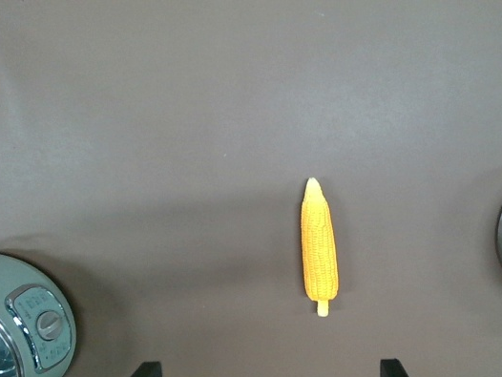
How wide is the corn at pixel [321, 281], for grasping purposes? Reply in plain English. From the image, the width of the corn at pixel [321, 281] is estimated at 46 mm.
